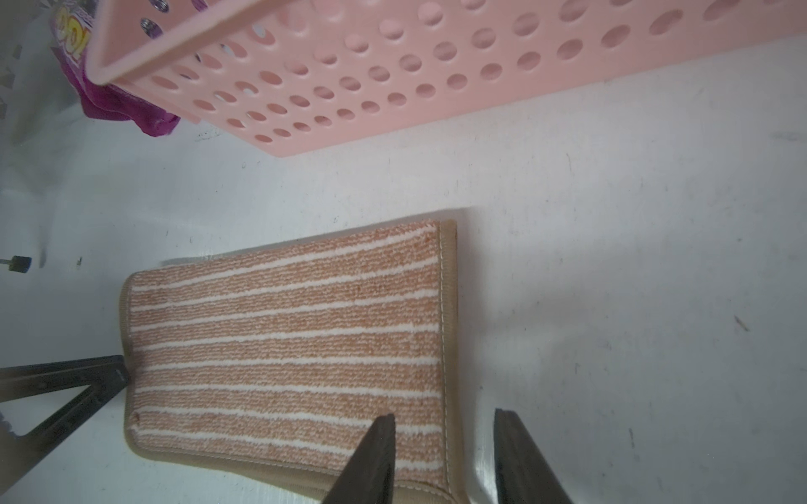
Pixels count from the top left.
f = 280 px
To point the jaws dead-on at the basket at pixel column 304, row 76, how much should they move horizontally and vertically in the gripper's frame? Give it in mm.
51 to the left and 99 up
I need the distance between the fingertips and the dishcloth. Give it in mm.
105
How far in the gripper's pointing direction does the basket lie beyond the fingertips? Give it in mm.
76
